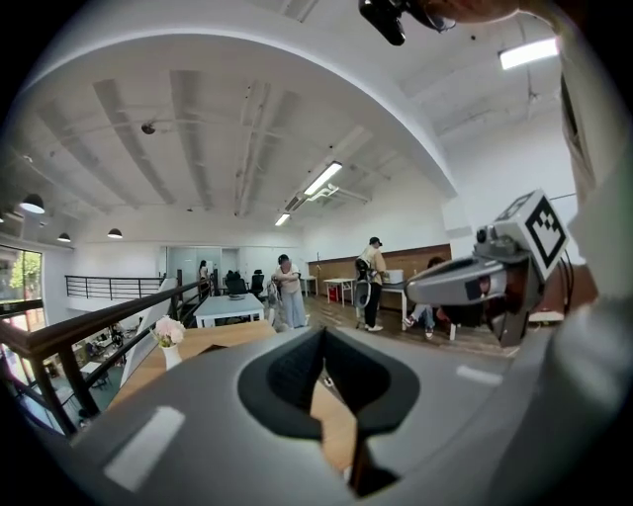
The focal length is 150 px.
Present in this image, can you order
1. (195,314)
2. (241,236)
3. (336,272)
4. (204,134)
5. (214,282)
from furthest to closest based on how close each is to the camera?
(241,236)
(336,272)
(214,282)
(204,134)
(195,314)

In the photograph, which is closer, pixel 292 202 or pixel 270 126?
pixel 270 126

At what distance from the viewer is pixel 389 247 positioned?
3.286 meters

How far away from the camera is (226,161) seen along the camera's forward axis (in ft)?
8.977

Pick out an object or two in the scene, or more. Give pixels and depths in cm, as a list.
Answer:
- table [218, 337]: 83.8 cm

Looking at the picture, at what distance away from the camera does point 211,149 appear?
2.292 meters

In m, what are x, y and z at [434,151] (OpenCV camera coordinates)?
(1.341, -1.178, 1.277)

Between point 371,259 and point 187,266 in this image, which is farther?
point 187,266

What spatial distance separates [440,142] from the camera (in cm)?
176.0

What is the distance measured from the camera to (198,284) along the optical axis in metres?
2.251

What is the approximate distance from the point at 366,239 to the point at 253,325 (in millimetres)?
3397

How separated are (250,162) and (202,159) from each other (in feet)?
3.858

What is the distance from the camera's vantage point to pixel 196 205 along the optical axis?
4.448 m

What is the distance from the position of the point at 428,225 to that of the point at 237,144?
12.961 feet

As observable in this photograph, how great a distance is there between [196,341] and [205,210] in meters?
5.959

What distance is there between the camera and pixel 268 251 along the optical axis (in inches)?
233.04

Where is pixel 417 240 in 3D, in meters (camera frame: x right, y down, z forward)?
(2.001, -0.242, 2.710)

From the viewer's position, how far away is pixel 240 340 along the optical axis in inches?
32.77
